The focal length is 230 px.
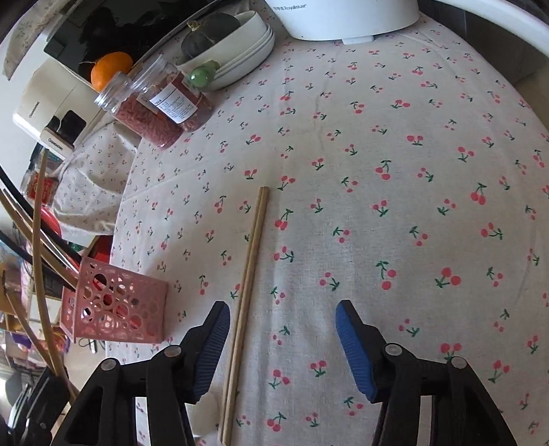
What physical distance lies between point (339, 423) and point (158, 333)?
184 mm

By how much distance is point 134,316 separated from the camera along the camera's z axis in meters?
0.177

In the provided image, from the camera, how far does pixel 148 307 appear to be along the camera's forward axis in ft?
0.634

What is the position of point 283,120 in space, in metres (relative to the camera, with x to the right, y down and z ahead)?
(0.008, -0.106, 0.225)

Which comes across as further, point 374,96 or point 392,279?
point 374,96

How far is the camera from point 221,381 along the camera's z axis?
0.497 feet

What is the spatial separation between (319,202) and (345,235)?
0.111ft

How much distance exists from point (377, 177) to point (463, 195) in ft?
0.214

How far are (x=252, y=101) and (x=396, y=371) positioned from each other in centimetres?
29.7

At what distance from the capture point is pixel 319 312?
0.462 ft

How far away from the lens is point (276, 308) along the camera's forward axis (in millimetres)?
156

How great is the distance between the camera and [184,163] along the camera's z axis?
0.919 ft

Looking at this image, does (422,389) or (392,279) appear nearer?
(422,389)

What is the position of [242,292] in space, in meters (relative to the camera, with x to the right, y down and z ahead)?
(-0.024, 0.052, 0.169)

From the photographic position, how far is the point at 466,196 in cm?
11.9

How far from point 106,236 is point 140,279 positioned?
91.2 cm

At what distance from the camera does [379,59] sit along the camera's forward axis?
0.200 m

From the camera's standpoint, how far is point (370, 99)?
0.185 metres

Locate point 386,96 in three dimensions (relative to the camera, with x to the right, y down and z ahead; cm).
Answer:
(10.3, -12.2, 17.8)

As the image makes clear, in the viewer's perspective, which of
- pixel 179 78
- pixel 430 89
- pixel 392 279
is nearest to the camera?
pixel 392 279

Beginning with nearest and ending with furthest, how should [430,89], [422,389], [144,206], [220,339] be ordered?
[422,389]
[220,339]
[430,89]
[144,206]

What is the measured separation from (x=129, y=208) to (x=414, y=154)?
377mm

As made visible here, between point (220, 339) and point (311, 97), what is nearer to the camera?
point (220, 339)
